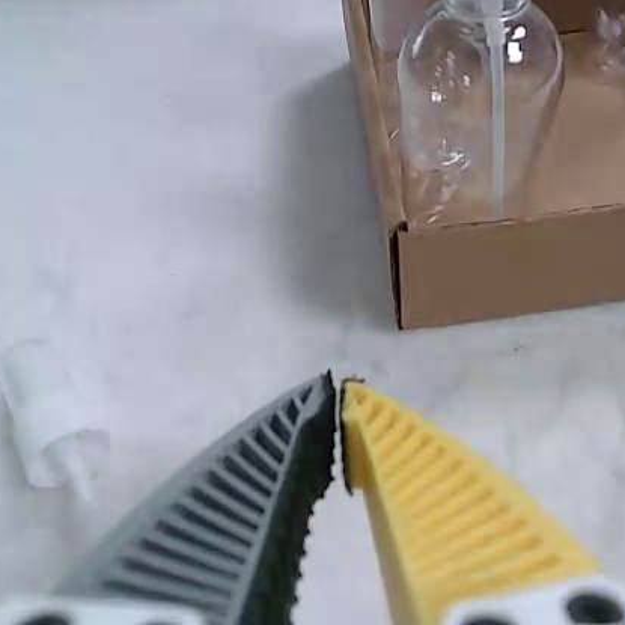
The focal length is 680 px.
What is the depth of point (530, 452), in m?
0.19
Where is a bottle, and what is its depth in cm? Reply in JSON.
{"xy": [473, 29], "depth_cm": 15.1}
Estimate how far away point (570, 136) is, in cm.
26.6
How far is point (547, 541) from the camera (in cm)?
8.9
